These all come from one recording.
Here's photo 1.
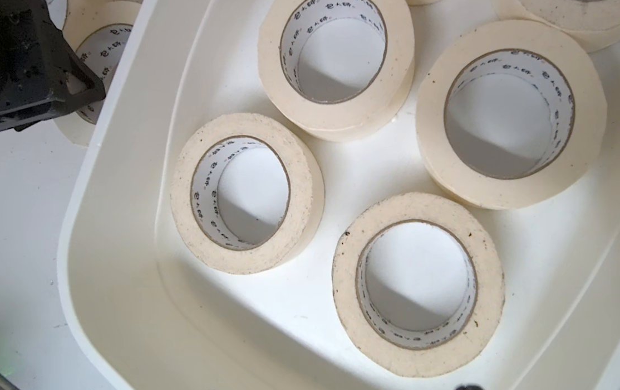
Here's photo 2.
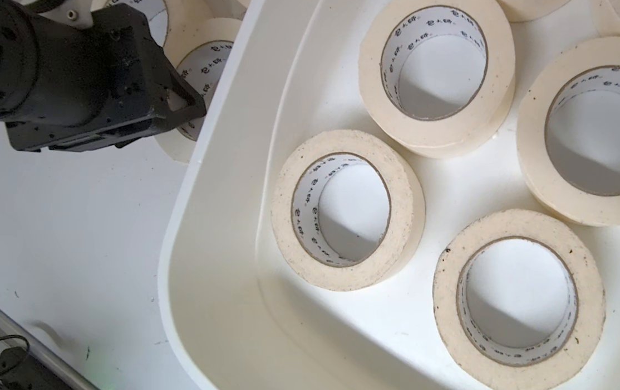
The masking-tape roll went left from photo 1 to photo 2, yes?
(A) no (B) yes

(A) no

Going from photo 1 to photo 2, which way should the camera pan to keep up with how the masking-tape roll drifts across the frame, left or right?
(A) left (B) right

(B) right

